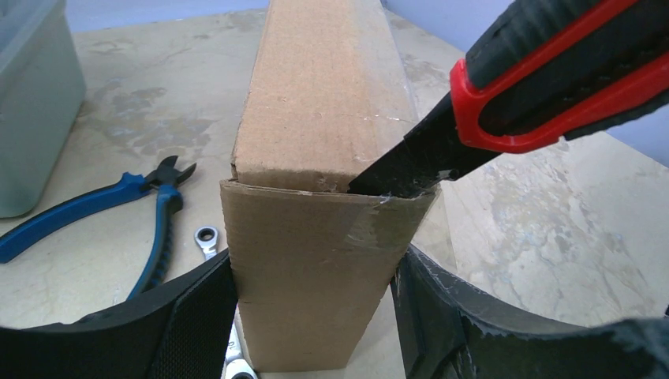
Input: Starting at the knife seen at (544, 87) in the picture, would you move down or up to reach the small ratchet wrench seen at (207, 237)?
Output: down
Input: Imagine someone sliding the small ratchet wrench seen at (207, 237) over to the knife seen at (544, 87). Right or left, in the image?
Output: right
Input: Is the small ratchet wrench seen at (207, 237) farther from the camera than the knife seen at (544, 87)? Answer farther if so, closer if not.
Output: farther
